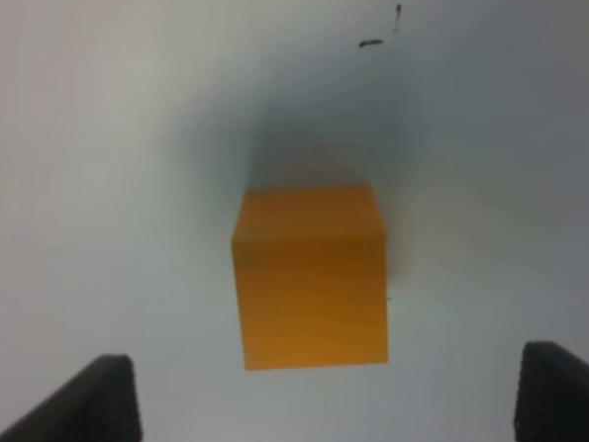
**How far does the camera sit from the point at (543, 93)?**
18.4 cm

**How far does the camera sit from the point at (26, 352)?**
21.3 cm

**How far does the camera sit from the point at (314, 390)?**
21.7 cm

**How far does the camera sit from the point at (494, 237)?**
19.9 cm

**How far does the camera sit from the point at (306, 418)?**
22.1 cm

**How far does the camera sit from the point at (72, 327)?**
21.0 cm

